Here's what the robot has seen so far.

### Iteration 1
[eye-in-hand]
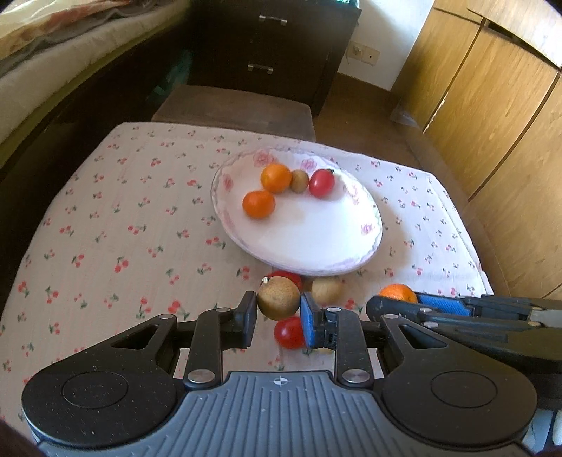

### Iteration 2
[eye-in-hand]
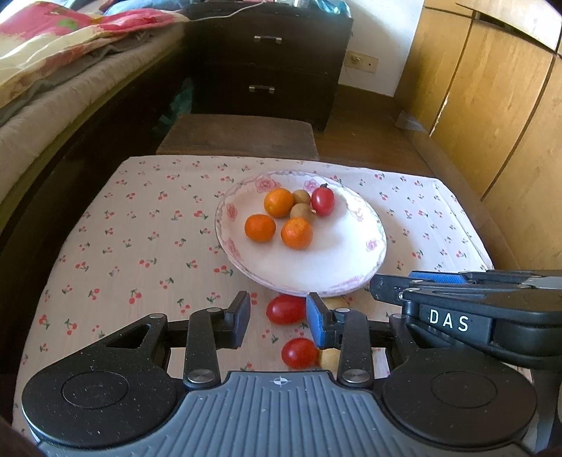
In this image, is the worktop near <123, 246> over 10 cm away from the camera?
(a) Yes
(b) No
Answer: a
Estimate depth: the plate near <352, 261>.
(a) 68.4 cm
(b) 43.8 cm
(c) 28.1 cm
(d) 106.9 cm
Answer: c
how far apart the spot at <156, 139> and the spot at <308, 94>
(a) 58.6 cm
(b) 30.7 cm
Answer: a
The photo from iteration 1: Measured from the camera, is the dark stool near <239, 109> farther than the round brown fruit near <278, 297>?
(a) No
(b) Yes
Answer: b
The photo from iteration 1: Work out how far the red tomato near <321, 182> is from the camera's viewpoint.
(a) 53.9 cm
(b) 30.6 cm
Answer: b
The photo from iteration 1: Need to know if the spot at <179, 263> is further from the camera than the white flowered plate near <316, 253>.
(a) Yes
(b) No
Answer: b
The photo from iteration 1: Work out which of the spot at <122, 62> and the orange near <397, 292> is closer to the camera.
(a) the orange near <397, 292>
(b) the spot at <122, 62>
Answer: a
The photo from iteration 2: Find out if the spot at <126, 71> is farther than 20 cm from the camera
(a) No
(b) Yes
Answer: b
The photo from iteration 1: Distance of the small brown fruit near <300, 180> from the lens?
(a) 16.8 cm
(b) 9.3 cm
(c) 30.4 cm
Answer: c
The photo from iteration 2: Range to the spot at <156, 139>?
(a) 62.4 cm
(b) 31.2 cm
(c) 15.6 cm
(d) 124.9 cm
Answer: a
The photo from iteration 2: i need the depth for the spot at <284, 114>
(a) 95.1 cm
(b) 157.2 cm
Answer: a
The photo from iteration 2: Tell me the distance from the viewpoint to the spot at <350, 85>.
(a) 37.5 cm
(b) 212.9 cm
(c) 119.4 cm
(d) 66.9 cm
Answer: c
